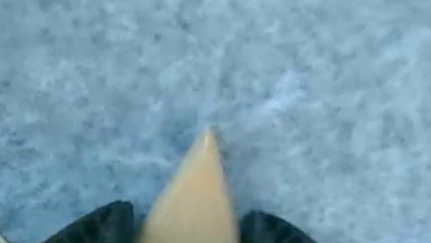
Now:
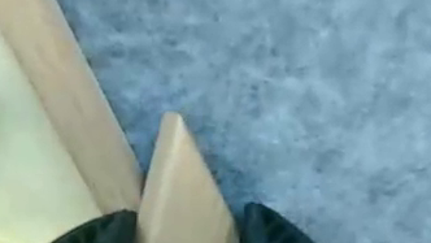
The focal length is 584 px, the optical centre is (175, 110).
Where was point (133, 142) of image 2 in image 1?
[11, 240]
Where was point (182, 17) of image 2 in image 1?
[22, 117]
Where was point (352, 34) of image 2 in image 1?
[186, 101]
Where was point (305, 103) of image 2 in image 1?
[163, 173]
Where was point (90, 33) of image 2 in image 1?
out of view
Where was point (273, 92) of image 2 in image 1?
[129, 169]
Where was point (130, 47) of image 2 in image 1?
out of view
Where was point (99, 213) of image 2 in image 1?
out of view
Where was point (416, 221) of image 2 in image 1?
out of view
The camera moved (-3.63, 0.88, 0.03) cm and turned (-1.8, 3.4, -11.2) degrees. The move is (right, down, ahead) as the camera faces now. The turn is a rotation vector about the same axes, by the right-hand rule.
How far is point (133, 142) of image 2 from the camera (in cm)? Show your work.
In image 1: (11, 240)
Lens distortion: small
Without the rotation = (11, 240) rotated by (1.8, -3.4, 11.2) degrees = (-47, 185)
Shift in x = -47 − 133 = -180 px
Pixels from centre = -47 − 175 = -222 px
Depth = (focal length × move right − pixels from centre × move ahead) / shift = (584 × (-3.63) − (-222) × 0.03) / (-180) = (-2119.92 − (-6.66)) / (-180) = -2113.26 / (-180) = 11.7 cm
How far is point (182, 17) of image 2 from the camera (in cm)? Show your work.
In image 1: (22, 117)
Lens distortion: small
Without the rotation = (22, 117) rotated by (1.8, -3.4, 11.2) degrees = (-12, 65)
Shift in x = -12 − 182 = -194 px
Pixels from centre = -12 − 175 = -187 px
Depth = (focal length × move right − pixels from centre × move ahead) / shift = (584 × (-3.63) − (-187) × 0.03) / (-194) = (-2119.92 − (-5.61)) / (-194) = -2114.31 / (-194) = 10.9 cm
